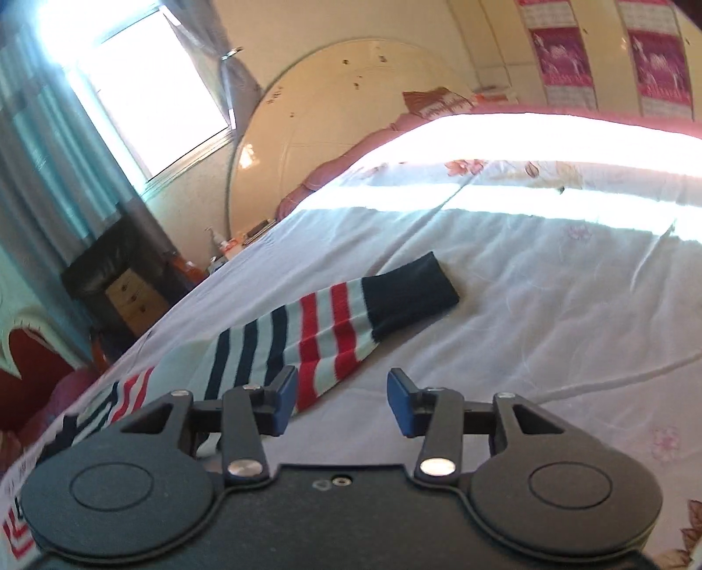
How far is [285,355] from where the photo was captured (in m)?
0.286

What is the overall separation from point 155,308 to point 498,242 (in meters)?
1.397

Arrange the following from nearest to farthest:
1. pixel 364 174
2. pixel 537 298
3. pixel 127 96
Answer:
pixel 537 298 < pixel 364 174 < pixel 127 96

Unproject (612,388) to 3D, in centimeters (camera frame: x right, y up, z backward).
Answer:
(16.0, -5.3, -14.2)

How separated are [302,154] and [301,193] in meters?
0.222

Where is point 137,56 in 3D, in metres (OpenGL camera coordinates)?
(-1.023, 1.198, -1.019)

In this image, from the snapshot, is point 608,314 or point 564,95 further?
point 564,95

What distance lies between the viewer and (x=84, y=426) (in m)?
0.340

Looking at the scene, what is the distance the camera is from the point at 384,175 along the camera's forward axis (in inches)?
19.22

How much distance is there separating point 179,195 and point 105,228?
1.369 ft

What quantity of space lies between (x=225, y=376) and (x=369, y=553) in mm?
290

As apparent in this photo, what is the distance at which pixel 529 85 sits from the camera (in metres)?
1.761

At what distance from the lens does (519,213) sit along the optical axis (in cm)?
28.7

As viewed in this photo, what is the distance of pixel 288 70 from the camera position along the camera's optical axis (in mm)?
1387

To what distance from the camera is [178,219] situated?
148.1 cm

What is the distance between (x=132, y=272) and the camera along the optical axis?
1203 millimetres

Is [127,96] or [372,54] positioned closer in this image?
[127,96]

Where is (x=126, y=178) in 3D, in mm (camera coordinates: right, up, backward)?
(-988, 545, -1160)

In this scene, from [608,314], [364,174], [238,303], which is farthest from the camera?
[364,174]

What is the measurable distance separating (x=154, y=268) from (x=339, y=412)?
4.429 ft

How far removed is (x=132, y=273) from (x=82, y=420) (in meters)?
1.041

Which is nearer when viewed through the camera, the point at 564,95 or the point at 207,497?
the point at 207,497

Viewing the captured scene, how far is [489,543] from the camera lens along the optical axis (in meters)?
0.038
